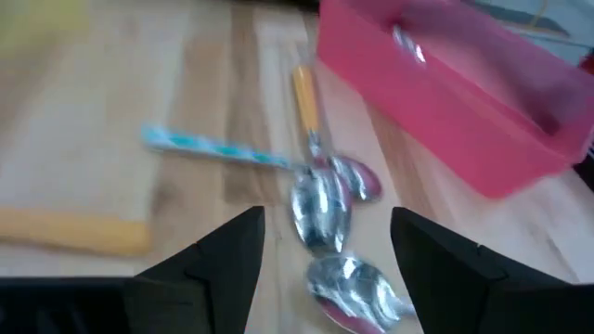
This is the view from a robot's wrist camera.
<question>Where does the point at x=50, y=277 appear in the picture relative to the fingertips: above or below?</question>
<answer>In the picture, the point at x=50, y=277 is below the fingertips.</answer>
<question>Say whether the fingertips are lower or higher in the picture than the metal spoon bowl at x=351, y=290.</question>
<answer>The fingertips are higher in the picture.</answer>
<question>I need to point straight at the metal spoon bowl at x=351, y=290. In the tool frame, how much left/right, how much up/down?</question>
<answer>Shift 0.016 metres right and 0.063 metres down.</answer>
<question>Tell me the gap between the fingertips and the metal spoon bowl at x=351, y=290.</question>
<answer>Close to 0.072 metres.</answer>
